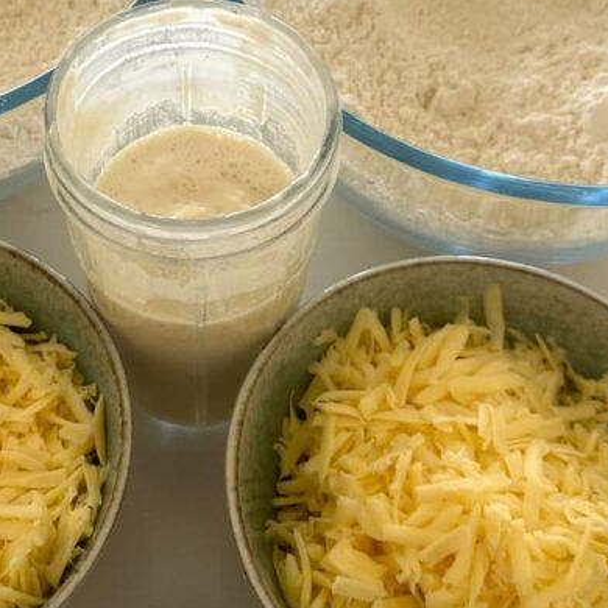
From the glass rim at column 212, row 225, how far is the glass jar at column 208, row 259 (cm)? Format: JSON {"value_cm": 1.5}
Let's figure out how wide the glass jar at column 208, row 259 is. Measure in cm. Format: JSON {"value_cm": 8.1}
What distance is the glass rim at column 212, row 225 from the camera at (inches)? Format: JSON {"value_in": 18.2}
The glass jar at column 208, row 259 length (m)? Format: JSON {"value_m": 0.123}
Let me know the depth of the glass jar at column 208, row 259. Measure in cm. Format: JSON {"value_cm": 47.3}
